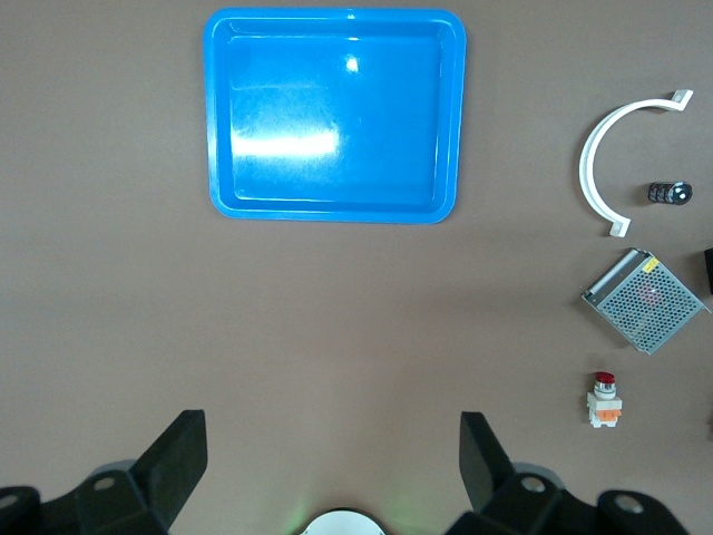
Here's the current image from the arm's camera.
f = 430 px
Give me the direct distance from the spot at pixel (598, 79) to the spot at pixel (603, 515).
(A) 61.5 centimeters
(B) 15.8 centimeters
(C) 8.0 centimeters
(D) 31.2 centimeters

(A)

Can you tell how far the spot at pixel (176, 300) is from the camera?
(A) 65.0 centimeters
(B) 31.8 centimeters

(A)

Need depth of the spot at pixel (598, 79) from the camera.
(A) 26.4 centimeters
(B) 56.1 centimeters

(B)

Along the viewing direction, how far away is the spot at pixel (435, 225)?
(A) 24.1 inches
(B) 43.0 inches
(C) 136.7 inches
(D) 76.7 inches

(A)

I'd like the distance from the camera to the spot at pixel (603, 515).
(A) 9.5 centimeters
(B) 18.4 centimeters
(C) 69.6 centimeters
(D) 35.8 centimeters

(A)

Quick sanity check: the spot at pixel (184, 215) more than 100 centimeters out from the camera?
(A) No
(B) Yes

(A)

